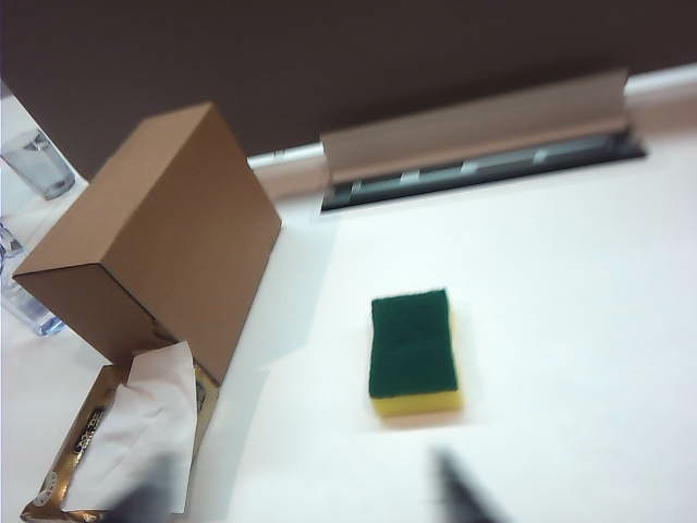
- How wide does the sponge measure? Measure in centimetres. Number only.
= 6.5
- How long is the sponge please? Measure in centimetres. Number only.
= 10.4
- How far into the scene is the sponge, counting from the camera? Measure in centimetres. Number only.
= 39.2
